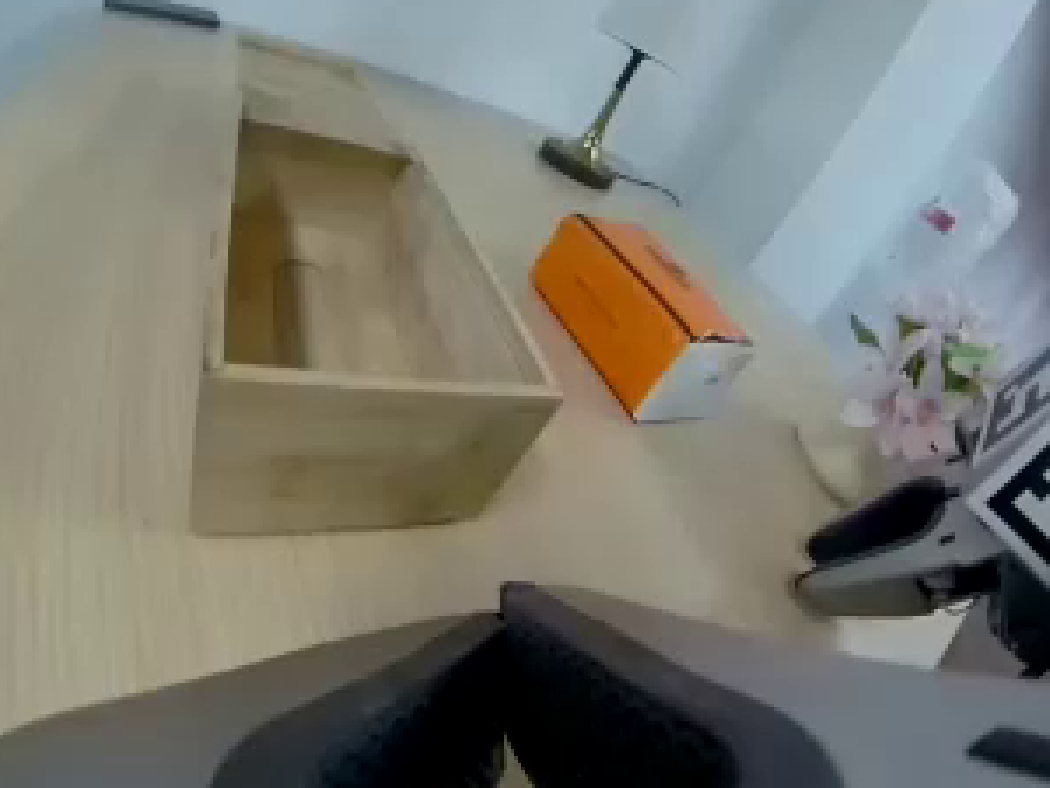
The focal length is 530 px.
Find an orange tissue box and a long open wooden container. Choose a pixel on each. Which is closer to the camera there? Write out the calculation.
Orange tissue box: at (638, 316), depth ≈ 33.8 cm
Long open wooden container: at (369, 436), depth ≈ 15.9 cm
Depths: 15.9 < 33.8
Closer to the camera: long open wooden container
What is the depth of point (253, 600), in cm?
15.4
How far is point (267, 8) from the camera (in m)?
0.68
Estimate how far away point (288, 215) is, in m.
0.32
